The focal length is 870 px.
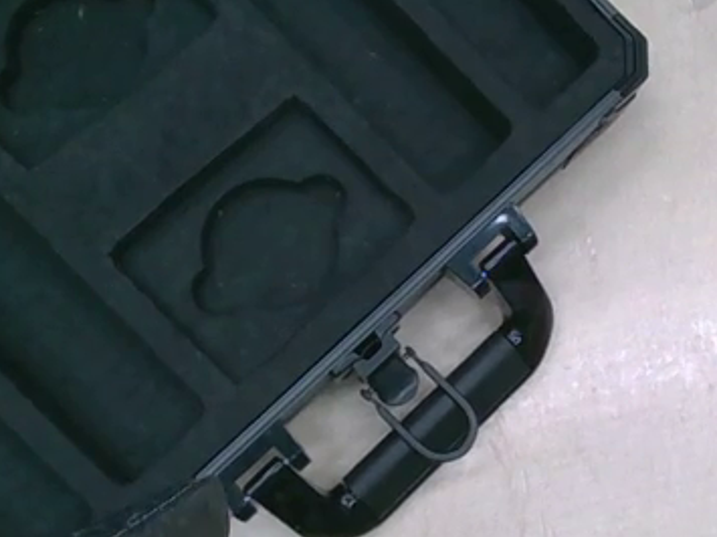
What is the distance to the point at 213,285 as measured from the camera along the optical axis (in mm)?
345

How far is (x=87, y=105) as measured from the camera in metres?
0.356

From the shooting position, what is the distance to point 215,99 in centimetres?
34.7

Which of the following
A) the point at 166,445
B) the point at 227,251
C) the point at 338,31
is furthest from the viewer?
the point at 338,31

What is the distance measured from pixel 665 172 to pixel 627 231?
0.113 feet

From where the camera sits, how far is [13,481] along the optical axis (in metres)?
0.338

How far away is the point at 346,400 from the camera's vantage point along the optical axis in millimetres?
373

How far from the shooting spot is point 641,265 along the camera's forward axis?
385 mm

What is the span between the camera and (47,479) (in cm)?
33.4

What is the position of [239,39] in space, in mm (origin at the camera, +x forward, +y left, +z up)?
(351, 42, 85)

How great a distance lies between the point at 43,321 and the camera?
343 mm

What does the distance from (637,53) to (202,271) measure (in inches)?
7.56

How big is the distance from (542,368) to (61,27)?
0.233 meters

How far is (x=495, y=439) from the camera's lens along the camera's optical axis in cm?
37.1

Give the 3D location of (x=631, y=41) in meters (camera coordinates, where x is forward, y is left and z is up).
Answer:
(0.351, -0.111, 0.093)

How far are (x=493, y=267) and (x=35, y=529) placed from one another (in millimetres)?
194

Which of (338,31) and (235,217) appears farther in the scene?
(338,31)

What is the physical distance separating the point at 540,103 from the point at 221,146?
0.129 meters

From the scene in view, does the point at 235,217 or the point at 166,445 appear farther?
the point at 235,217

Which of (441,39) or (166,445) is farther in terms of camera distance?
(441,39)

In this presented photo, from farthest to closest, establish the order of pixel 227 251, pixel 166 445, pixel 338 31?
pixel 338 31 → pixel 227 251 → pixel 166 445

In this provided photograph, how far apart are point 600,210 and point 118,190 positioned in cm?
20.1

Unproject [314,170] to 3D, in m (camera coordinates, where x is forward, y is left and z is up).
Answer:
(0.345, 0.015, 0.037)
